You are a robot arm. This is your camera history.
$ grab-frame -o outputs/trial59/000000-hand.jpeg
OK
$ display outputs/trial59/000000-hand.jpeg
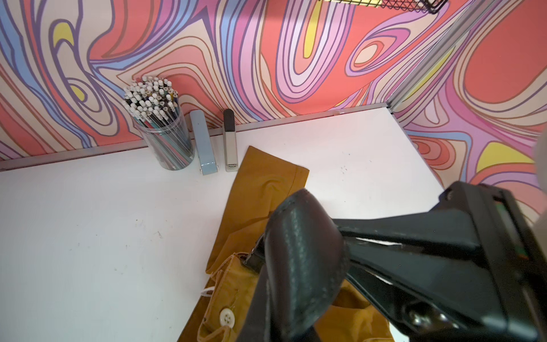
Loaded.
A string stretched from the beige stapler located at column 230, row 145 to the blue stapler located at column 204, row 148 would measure 6.3 cm.
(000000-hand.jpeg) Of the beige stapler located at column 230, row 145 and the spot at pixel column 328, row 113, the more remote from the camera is the spot at pixel column 328, row 113.
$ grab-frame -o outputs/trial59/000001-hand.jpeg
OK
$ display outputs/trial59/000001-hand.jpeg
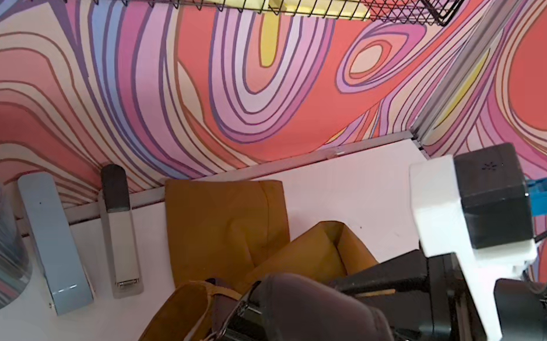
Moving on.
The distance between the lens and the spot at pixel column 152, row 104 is 52.9 cm.
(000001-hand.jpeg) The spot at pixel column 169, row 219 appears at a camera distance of 57.9 cm.
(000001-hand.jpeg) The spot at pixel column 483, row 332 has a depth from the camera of 17.8 cm.
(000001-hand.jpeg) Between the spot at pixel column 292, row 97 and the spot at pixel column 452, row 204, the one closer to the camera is the spot at pixel column 452, row 204.
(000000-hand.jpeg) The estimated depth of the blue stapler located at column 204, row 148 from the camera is 44.9 cm.
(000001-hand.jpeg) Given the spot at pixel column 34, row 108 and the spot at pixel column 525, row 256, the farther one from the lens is the spot at pixel column 34, row 108.
